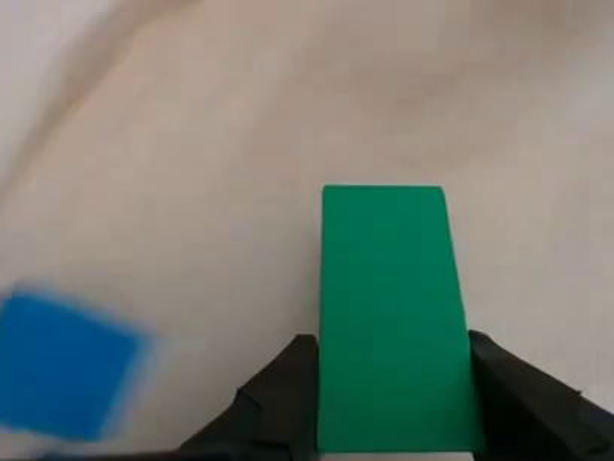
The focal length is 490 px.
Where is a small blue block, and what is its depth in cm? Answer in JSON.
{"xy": [56, 354], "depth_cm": 12.5}
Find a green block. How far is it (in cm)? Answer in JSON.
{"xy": [398, 393], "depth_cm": 8.8}
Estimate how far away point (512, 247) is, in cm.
16.5
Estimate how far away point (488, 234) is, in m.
0.165
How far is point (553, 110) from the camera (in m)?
0.184
